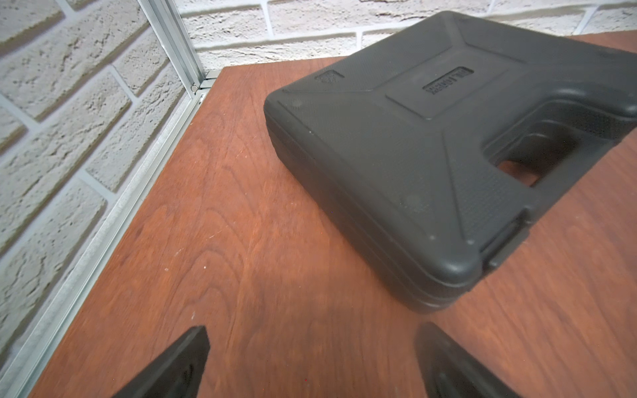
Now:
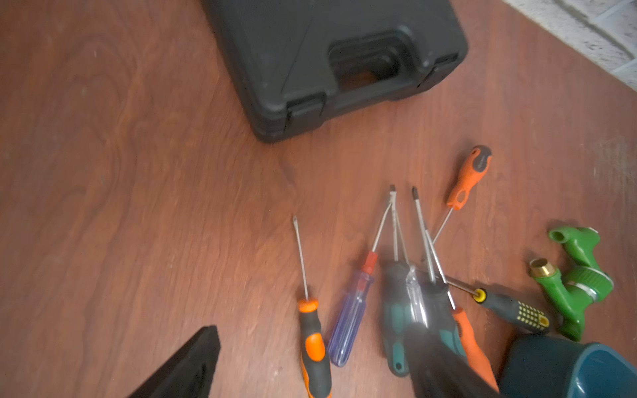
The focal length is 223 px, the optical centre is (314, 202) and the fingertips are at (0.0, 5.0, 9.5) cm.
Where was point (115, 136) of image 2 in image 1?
[226, 370]
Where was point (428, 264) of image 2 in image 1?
out of view
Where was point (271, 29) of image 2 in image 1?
[400, 163]
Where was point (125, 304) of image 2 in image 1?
out of view
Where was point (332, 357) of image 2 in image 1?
out of view
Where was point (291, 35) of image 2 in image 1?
[427, 160]
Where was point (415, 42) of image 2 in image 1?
[590, 95]
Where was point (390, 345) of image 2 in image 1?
out of view
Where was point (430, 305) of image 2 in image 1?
out of view
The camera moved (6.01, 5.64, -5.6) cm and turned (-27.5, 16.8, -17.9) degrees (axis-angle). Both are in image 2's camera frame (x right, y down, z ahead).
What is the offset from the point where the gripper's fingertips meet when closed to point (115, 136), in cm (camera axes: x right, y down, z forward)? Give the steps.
In image 1: (226, 370)
Lens distortion: small, but non-square pixels can throw off triangulation
Estimated depth ≈ 19.4 cm
Right of the camera ≈ -17.3 cm
Down from the camera ≈ -5.4 cm
From the fingertips = (right, down, depth) - fingertips = (-17.3, -5.4, 19.4) - (0.0, 5.0, 9.5) = (-17.3, -10.4, 9.9) cm
Between the fingers? no
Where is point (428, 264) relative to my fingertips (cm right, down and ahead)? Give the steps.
In image 1: out of view, so can't triangulate
Estimated depth ≈ 25.2 cm
Right of the camera ≈ 12.9 cm
Down from the camera ≈ 6.5 cm
From the fingertips = (right, down, depth) - fingertips = (12.9, 6.5, 25.2) - (0.0, 5.0, 9.5) = (12.9, 1.5, 15.7) cm
Between the fingers? no
